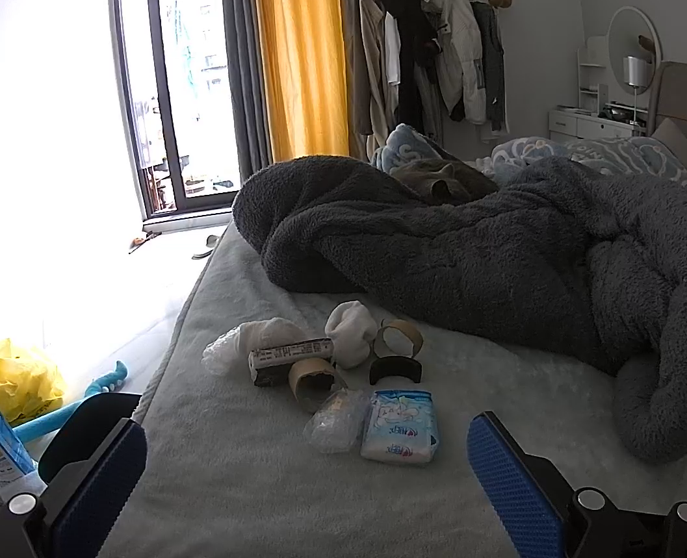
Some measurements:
In this picture, how far from the camera is the spot at pixel (541, 6)?
A: 1529 cm
B: 762 cm
C: 190 cm
D: 380 cm
-> C
How far does the camera sit from the spot at pixel (186, 186)?
A: 384 cm
B: 162 cm
C: 249 cm
-> C
Which object lies further away from the lens, the spot at pixel (456, 66) or the spot at pixel (253, 462)?
A: the spot at pixel (456, 66)
B: the spot at pixel (253, 462)
-> A
Find the depth of the spot at pixel (126, 62).
A: 614 cm
B: 350 cm
C: 200 cm
-> C
